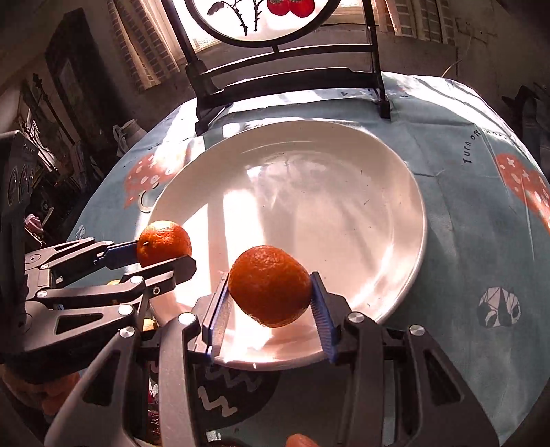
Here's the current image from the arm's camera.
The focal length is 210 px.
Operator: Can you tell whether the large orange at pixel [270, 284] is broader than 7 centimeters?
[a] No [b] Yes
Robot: [a] No
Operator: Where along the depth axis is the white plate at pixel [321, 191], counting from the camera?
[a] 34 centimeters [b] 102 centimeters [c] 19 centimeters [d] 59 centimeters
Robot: [c] 19 centimeters
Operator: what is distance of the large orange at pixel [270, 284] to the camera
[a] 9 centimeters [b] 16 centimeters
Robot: [a] 9 centimeters
